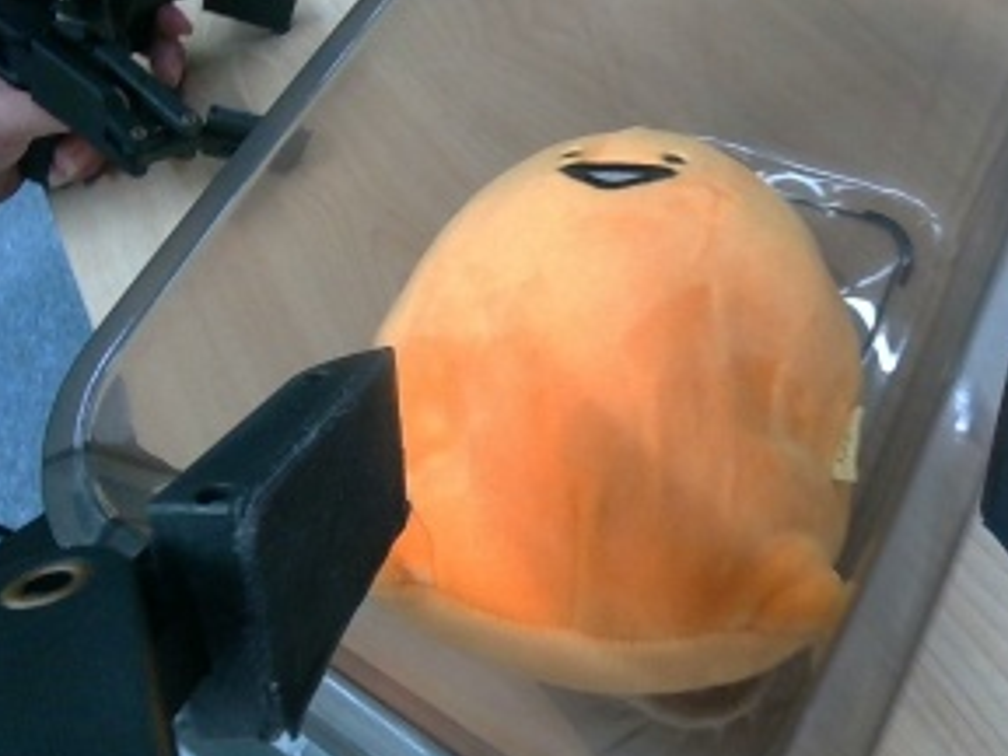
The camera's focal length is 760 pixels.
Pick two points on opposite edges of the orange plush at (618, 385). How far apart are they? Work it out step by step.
True size ≈ 13.2 cm
Opposite edges: (614, 691), (622, 135)
Size in pixels = √((622 − 614)² + (691 − 135)²) = 556 px
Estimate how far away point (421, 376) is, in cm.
17.2
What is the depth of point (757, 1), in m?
0.333
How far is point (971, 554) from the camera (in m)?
0.224
